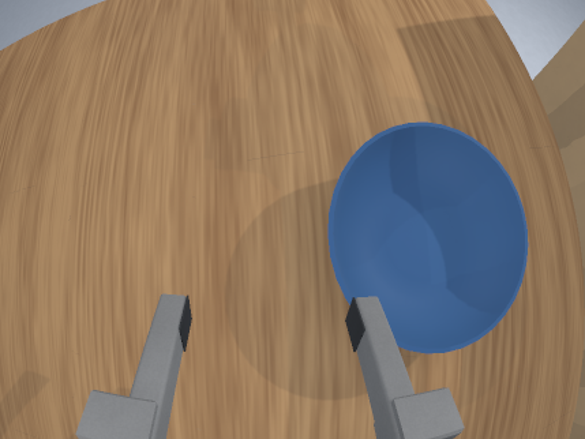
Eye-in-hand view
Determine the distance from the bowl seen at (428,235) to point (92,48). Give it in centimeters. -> 38.1 cm
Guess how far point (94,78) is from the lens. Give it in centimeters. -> 24.4 cm
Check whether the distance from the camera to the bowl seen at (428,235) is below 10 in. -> yes
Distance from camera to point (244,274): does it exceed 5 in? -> yes
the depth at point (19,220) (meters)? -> 0.213 m
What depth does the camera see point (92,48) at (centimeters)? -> 25.4 cm
